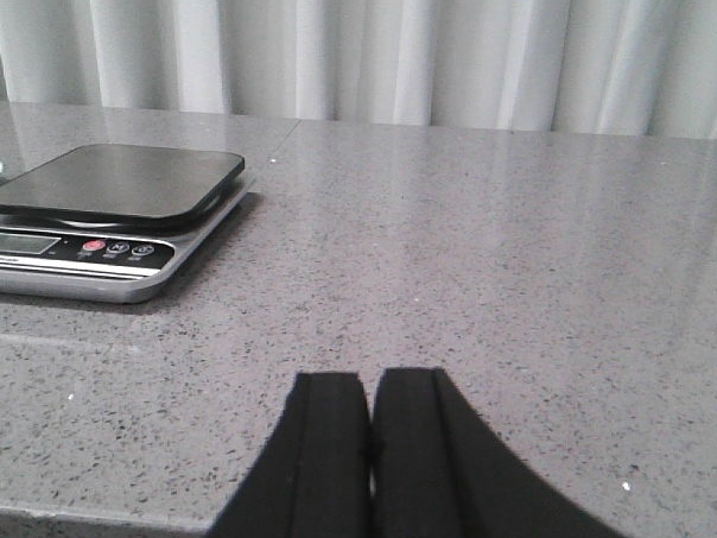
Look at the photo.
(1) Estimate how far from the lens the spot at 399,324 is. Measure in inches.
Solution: 12.4
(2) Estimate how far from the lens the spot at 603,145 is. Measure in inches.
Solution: 27.3
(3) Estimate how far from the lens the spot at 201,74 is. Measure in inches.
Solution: 29.9
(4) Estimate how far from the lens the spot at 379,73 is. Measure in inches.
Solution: 29.5
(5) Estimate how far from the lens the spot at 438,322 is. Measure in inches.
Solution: 12.6
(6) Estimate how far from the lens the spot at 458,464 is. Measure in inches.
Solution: 3.1
